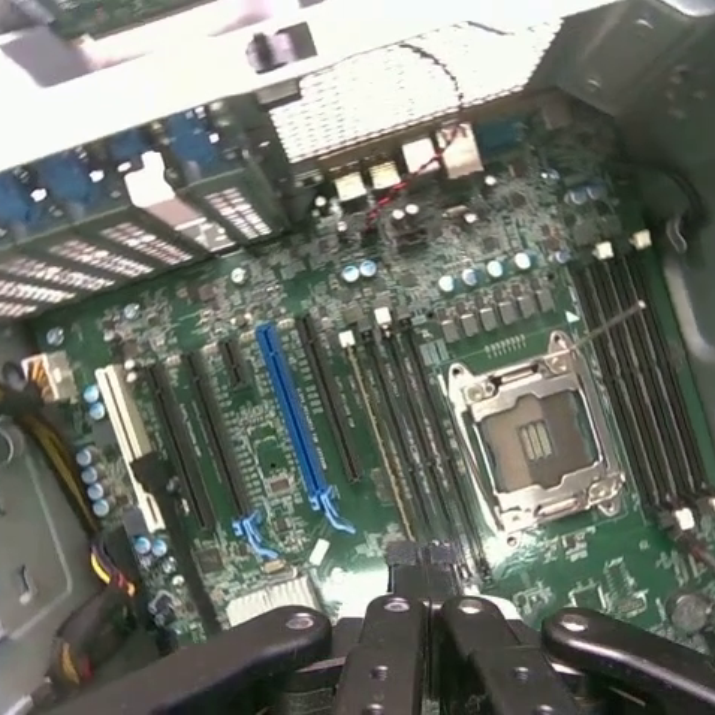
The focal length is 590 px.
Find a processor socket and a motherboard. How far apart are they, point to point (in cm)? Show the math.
Processor socket: pixel (531, 424), depth ≈ 31.1 cm
Motherboard: pixel (446, 364), depth ≈ 31.1 cm
Offset across the image ≈ 5.5 cm
Depth offset = 31.1 − 31.1 = 0.0 cm
Total distance = √(offset across the image² + depth offset²) = √(5.5² + 0.0²) = 5.5 cm
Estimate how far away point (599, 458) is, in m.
0.309
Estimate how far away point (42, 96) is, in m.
0.155
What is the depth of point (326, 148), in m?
0.265
